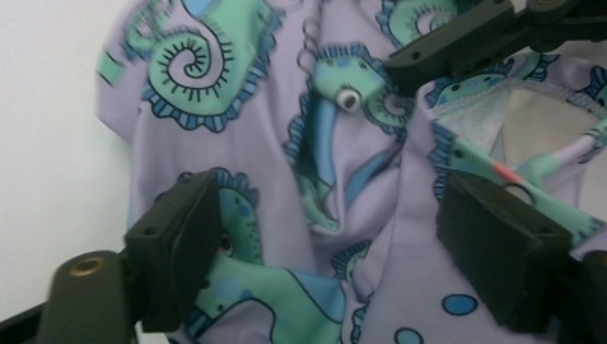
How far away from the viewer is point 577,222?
75 millimetres

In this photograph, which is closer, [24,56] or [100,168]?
[100,168]

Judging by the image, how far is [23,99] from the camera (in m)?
0.161

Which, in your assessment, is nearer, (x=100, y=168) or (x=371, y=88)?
(x=371, y=88)

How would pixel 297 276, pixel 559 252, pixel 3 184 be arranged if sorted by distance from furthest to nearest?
pixel 3 184
pixel 297 276
pixel 559 252

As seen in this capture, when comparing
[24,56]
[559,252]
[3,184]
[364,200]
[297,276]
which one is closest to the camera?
[559,252]

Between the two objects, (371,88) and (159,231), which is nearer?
(159,231)

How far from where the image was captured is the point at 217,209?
0.087m

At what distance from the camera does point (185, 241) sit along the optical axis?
0.070 metres

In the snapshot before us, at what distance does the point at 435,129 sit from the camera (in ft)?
0.303

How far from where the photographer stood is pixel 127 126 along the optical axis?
107 mm

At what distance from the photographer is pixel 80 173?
0.458 feet

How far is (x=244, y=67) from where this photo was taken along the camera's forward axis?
0.322 ft

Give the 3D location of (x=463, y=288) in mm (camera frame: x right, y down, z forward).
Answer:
(38, 28, 79)

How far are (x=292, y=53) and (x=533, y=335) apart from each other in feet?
0.331

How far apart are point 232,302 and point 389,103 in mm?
84

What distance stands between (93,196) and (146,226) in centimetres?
8.7

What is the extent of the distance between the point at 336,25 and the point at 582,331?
11.5 cm

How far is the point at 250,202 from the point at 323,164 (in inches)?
1.27

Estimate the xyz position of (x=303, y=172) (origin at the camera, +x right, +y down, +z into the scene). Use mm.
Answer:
(0, 0, 112)

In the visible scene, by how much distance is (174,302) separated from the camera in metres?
0.066

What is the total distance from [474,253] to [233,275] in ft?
0.190

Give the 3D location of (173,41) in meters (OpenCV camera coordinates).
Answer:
(-0.043, -0.043, 0.108)
